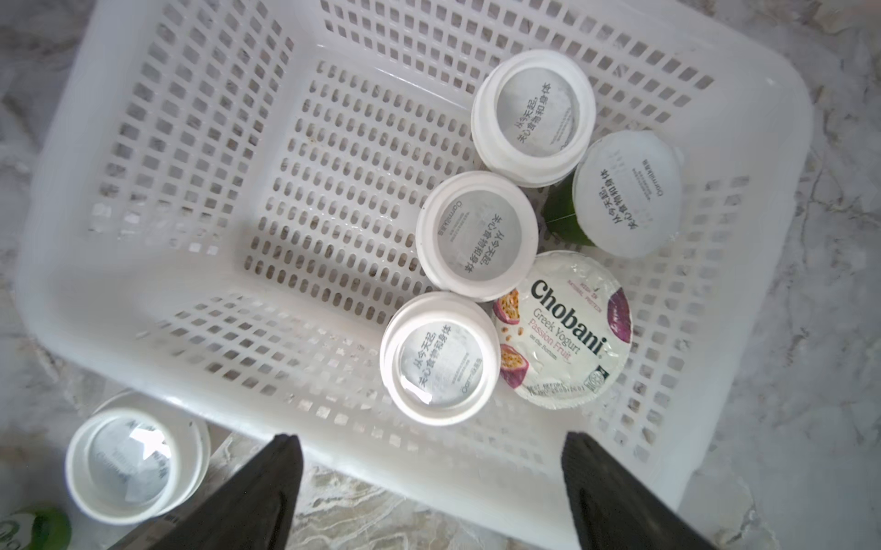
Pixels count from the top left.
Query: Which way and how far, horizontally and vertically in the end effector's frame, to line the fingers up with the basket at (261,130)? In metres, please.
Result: 0.133 metres left / 0.074 metres up
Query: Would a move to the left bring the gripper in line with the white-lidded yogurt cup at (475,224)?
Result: no
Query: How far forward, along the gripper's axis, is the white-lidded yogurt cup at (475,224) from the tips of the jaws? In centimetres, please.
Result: about 11.3 centimetres
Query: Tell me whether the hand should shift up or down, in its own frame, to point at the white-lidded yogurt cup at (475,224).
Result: up
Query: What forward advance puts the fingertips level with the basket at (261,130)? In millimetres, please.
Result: about 191 millimetres
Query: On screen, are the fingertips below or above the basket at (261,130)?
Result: below
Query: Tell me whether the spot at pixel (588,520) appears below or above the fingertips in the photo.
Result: below
